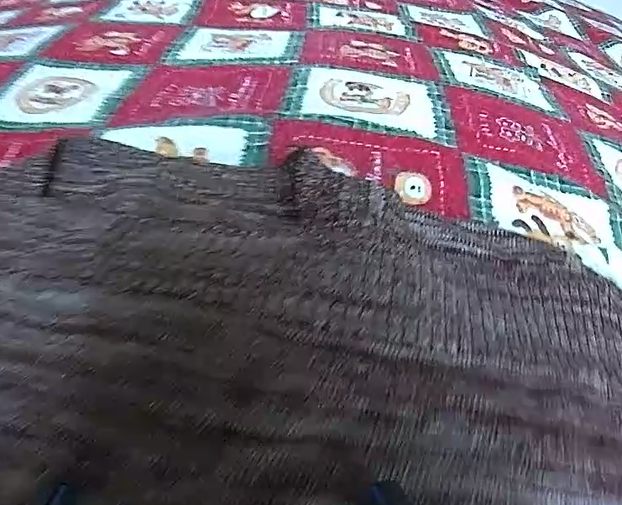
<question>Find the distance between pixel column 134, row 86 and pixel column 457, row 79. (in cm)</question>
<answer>21.6 cm</answer>
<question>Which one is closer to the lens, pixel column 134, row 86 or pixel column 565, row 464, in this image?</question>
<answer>pixel column 565, row 464</answer>
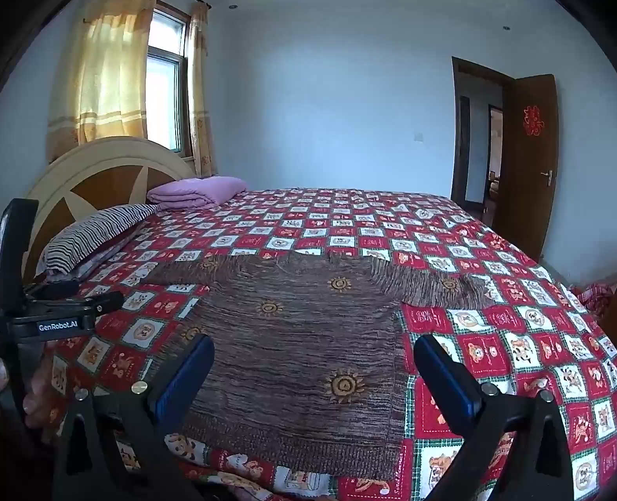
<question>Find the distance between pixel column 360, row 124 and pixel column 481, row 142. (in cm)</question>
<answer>294.9 cm</answer>
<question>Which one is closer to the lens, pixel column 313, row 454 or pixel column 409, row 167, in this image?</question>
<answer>pixel column 313, row 454</answer>
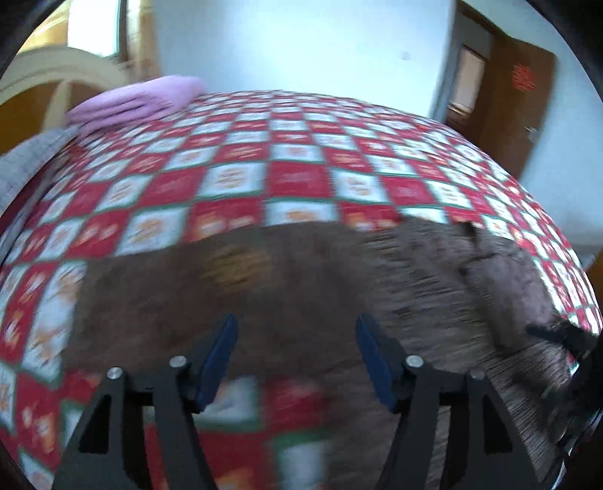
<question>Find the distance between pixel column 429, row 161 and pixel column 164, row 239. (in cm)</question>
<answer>57.4 cm</answer>
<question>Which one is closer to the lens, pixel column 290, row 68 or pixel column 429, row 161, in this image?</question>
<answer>pixel column 429, row 161</answer>
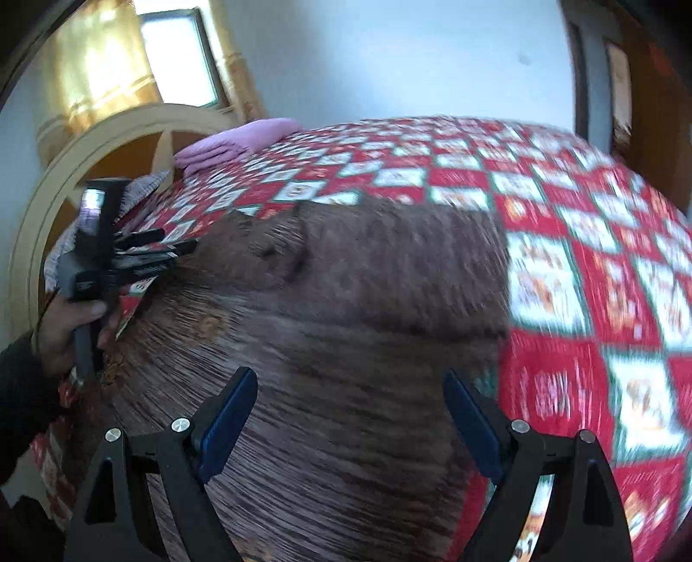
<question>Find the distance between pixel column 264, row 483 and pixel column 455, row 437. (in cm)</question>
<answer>11.3 cm</answer>
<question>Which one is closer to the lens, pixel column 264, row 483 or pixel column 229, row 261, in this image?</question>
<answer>pixel column 264, row 483</answer>
